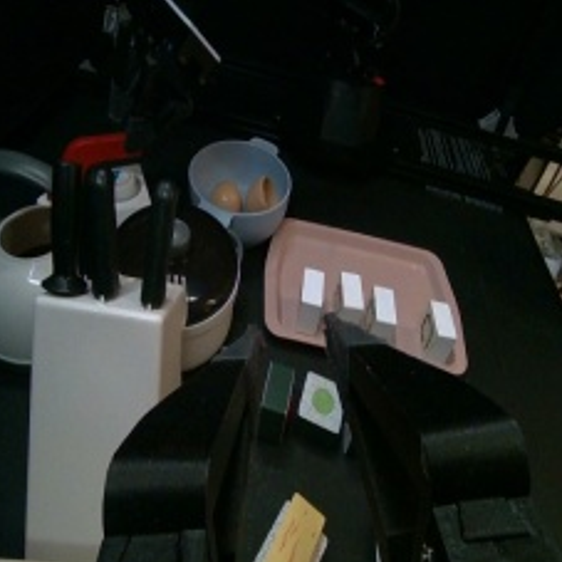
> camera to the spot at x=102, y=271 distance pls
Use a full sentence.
The photo places the spot at x=102, y=271 at a depth of 22.0cm.
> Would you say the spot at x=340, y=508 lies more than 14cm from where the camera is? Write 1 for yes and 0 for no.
1
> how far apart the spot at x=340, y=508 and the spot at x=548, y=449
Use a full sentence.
distance from the spot at x=340, y=508 to the spot at x=548, y=449 is roughly 23.3cm
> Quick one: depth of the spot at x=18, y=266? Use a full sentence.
The photo places the spot at x=18, y=266 at a depth of 32.2cm.
